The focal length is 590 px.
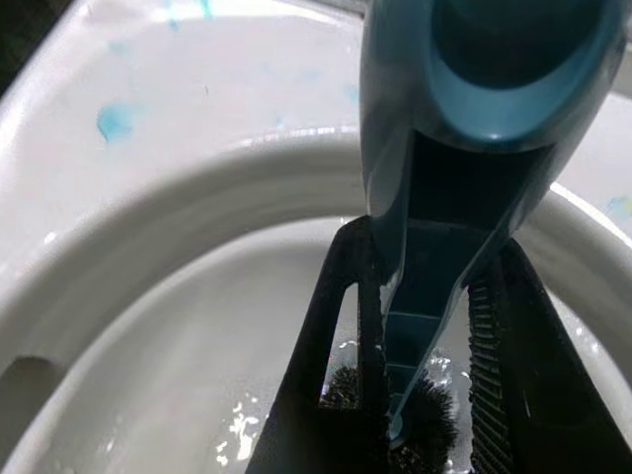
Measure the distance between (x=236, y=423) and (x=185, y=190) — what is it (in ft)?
0.478

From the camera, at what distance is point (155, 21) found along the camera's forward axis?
0.264 m

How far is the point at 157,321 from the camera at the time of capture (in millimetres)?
295

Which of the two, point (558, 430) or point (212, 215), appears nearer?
point (558, 430)

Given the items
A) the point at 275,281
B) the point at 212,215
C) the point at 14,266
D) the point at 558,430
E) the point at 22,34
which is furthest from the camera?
the point at 22,34

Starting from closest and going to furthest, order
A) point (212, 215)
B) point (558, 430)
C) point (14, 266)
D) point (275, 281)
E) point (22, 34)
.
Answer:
point (558, 430), point (14, 266), point (212, 215), point (275, 281), point (22, 34)

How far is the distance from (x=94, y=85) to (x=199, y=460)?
7.74 inches

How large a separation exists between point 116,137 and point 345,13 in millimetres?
109

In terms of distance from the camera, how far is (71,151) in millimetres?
243

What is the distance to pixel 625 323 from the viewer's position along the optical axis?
8.89 inches

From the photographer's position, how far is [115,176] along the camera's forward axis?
0.237 meters

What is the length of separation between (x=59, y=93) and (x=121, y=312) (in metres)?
0.100

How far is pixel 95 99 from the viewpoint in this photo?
0.251 m

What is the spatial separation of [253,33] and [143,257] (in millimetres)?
108

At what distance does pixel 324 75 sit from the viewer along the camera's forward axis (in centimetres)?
24.6

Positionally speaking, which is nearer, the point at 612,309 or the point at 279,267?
the point at 612,309

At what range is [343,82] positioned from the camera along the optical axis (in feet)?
0.800

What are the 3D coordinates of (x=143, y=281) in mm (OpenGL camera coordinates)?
(-79, -21, -277)

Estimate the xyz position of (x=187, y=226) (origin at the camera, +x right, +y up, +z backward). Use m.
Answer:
(-0.056, 0.004, -0.264)

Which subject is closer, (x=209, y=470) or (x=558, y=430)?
(x=558, y=430)

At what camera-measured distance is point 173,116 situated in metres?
0.245

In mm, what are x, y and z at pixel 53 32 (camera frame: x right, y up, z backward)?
(-113, 89, -268)

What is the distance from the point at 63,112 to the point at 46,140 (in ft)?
0.046
